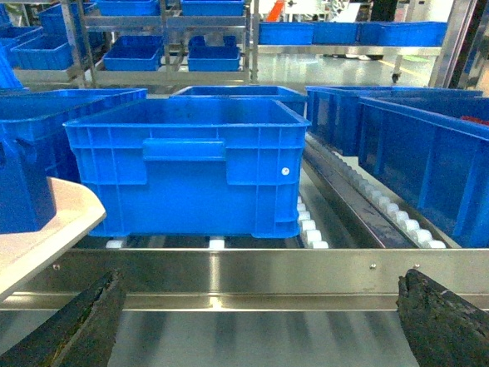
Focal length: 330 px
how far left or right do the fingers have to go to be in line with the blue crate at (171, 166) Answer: To be in line with the blue crate at (171, 166), the fingertips should slide 9.1 cm left.
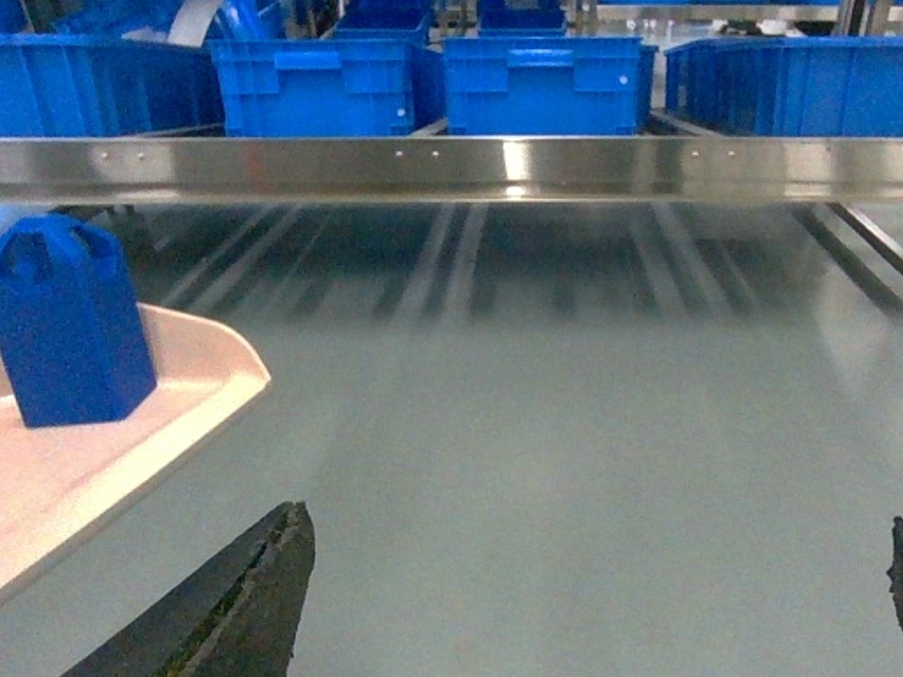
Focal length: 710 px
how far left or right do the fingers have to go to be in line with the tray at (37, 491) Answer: To be in line with the tray at (37, 491), the fingertips should slide 20.5 cm left.
